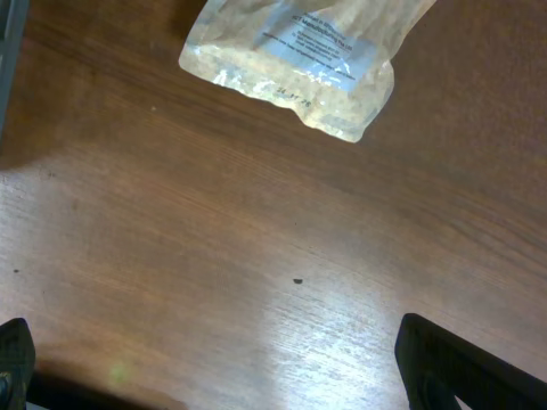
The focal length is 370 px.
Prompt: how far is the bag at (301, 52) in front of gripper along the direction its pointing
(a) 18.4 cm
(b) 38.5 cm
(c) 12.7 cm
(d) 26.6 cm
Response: a

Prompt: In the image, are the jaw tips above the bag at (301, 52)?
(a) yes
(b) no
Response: b

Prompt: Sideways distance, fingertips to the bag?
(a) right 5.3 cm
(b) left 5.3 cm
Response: a

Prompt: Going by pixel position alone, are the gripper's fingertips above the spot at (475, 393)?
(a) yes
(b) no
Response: a

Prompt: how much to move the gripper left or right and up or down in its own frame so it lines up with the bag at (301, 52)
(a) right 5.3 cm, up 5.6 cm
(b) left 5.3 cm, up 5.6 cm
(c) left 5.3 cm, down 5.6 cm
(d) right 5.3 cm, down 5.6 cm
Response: a

